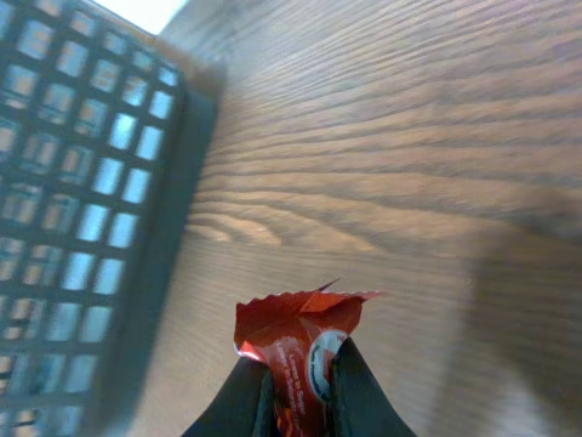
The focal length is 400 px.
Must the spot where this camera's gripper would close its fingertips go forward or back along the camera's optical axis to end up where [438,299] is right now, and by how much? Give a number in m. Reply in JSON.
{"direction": "forward", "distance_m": 0.054}

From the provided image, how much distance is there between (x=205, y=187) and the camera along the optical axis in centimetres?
34.0

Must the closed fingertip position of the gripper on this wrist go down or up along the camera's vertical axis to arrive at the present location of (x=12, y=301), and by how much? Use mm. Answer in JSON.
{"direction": "down", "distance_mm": 21}

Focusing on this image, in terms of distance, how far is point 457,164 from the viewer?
15.8 centimetres

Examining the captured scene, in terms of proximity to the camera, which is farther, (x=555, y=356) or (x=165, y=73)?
(x=165, y=73)

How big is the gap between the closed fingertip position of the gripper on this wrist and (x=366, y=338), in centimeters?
8.2

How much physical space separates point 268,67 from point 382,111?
14.7 cm

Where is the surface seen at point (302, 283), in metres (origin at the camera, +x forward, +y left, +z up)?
(0.211, -0.006, -0.035)

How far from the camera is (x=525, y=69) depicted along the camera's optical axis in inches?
5.77

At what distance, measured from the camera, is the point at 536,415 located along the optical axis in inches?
4.48

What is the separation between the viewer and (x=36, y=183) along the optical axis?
26.8 centimetres

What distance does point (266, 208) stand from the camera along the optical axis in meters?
0.259

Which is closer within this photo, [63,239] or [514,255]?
[514,255]

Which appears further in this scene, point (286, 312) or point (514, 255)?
point (514, 255)

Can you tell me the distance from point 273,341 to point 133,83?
0.288 meters

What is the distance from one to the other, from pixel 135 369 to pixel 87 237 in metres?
0.118

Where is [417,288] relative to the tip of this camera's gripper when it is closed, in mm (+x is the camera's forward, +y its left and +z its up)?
(62, -49, 6)

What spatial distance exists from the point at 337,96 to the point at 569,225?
0.148m

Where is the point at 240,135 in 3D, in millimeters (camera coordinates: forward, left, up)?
(318, 40, 67)

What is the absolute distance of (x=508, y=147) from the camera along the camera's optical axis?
14.4 centimetres

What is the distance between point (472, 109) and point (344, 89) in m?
0.088

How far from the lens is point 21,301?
265mm

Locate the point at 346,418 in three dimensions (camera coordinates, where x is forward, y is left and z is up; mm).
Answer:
(61, -9, -31)

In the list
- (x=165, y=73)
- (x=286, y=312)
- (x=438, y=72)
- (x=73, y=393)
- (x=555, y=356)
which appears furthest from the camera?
(x=165, y=73)

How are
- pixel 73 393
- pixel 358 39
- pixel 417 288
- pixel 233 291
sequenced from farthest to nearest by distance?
pixel 73 393 > pixel 233 291 > pixel 358 39 > pixel 417 288

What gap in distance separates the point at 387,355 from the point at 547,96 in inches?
4.52

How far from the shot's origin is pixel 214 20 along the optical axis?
0.458m
